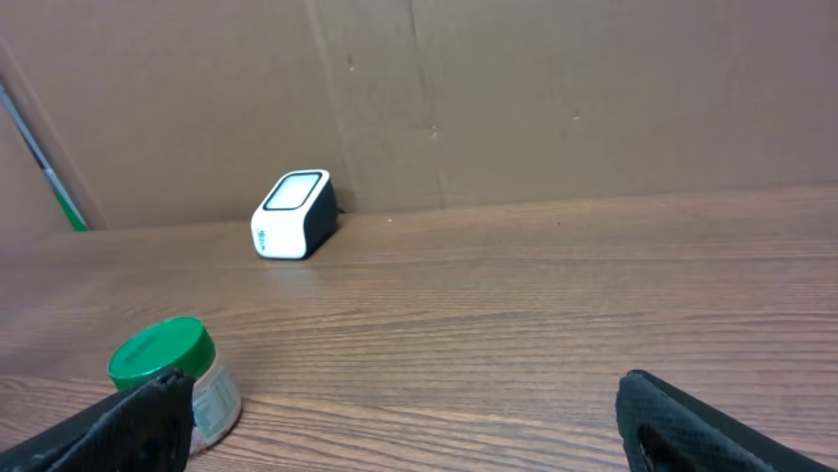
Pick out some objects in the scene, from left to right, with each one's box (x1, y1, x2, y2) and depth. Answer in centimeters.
1. jar with green lid: [107, 317, 241, 454]; 30.2 cm
2. white and black device: [251, 169, 338, 260]; 56.6 cm

